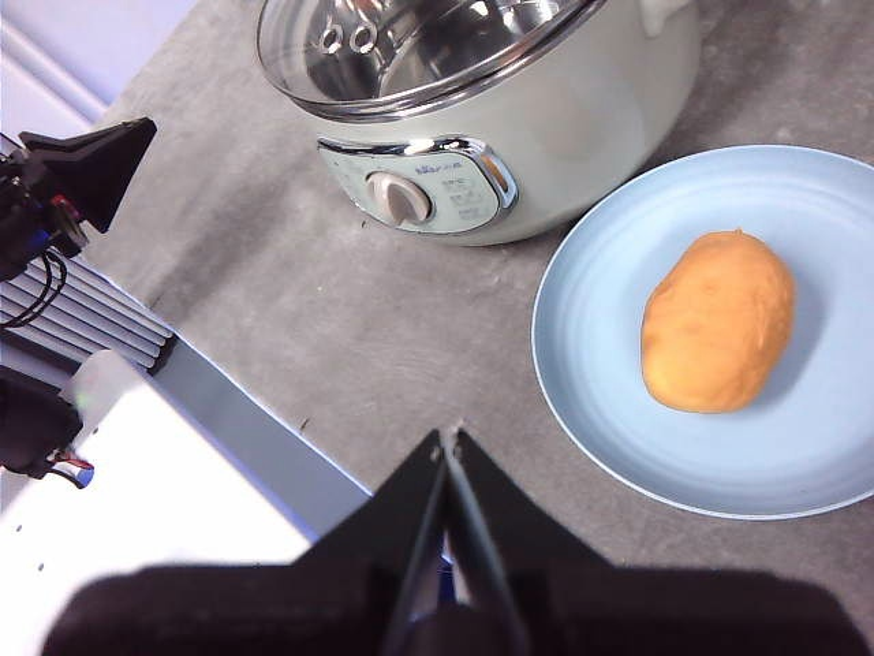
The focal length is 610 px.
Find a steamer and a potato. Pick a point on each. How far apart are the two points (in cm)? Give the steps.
Steamer: pixel (546, 151), depth: about 32.1 cm
Potato: pixel (720, 320), depth: about 26.9 cm
Difference across the image: about 11.1 cm
Depth difference = 32.1 - 26.9 = 5.2 cm
Distance = sqrt(difference across the image^2 + depth difference^2) = sqrt(11.1^2 + 5.2^2) = 12.3 cm
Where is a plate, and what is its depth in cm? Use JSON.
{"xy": [615, 261], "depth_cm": 36.1}
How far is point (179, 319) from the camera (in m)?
0.518
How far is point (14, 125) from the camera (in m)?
1.250
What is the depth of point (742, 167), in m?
0.343
